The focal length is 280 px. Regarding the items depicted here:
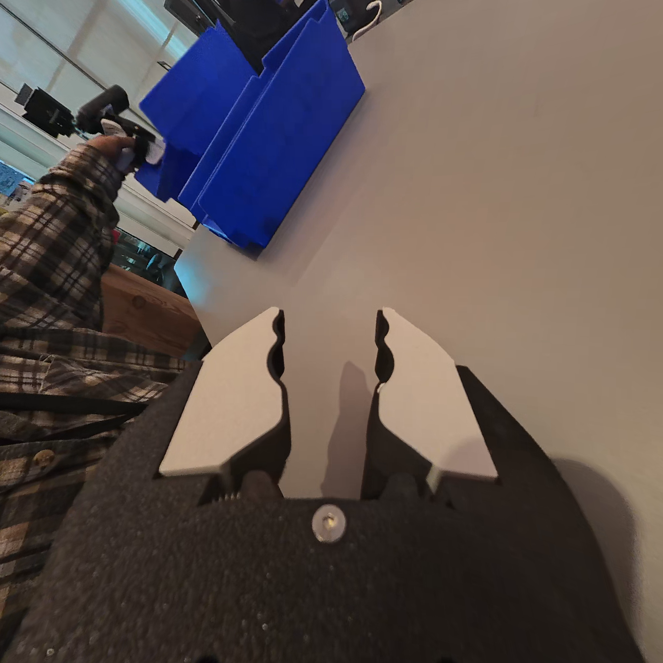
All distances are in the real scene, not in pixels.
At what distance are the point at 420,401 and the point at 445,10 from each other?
1.577 feet

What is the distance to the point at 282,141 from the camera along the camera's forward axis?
350 mm

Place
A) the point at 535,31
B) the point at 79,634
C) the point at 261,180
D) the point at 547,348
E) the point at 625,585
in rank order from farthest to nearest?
the point at 261,180 → the point at 535,31 → the point at 547,348 → the point at 625,585 → the point at 79,634

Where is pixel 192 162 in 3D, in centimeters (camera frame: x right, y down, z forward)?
(-25.9, -31.5, 51.8)

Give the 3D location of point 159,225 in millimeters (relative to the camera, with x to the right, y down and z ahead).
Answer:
(-2661, -1641, 4299)

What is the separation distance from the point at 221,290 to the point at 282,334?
14.87 inches

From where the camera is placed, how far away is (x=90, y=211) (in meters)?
0.49

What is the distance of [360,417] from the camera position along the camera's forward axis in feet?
0.60

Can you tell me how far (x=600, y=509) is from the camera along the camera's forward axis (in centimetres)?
10.0

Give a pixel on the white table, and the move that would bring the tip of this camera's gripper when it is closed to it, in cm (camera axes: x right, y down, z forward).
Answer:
(502, 179), offset (11.2, -9.0, 3.9)

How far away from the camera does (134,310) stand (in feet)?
2.60

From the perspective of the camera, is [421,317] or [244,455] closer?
[244,455]

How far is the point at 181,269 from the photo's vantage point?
0.70m

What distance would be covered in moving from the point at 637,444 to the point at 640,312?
2.07 inches

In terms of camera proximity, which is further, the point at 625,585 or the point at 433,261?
the point at 433,261

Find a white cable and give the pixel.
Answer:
[378, 12]

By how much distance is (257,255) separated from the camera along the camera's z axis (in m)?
0.41

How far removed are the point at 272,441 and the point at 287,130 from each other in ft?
1.30

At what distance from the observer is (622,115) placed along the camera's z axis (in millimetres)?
149
